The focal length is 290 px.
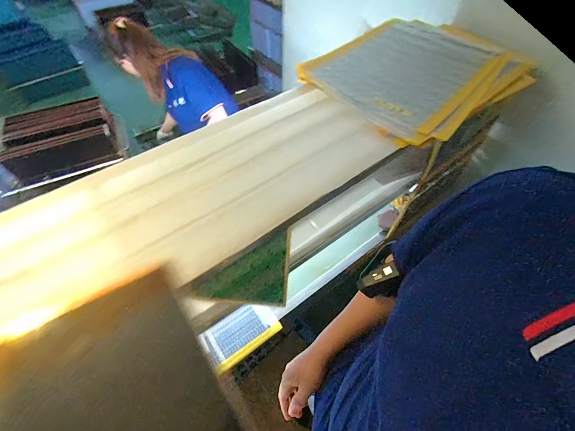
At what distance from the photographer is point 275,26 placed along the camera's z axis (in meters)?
1.70

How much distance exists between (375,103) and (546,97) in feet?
1.96

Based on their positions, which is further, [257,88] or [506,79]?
[257,88]

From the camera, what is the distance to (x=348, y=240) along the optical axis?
1.09 metres

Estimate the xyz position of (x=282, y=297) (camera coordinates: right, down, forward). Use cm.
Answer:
(-1.1, 17.6, 62.9)

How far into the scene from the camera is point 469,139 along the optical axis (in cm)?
88.2

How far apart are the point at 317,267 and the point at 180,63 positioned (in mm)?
973

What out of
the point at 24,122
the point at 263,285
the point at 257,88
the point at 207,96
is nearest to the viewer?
the point at 263,285

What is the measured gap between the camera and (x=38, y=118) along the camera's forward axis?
5.010 feet

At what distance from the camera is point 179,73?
1.21 metres

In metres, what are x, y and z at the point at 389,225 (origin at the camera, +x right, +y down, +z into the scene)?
(0.376, 0.036, 1.083)

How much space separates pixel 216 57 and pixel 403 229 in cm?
174.0

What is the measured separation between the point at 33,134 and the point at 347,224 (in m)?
1.67

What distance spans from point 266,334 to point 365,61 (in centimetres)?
79.9

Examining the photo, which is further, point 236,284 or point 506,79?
point 506,79

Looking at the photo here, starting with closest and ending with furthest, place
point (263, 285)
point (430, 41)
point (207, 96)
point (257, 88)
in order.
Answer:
point (263, 285), point (430, 41), point (207, 96), point (257, 88)

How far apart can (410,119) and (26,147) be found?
1.80m

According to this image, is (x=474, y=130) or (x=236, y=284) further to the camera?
(x=474, y=130)

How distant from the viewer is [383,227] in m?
1.09

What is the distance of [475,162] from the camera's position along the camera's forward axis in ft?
3.58

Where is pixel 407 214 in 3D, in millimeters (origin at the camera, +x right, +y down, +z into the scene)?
(424, -2, 1038)

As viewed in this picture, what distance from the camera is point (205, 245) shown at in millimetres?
481

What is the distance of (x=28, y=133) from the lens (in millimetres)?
1479
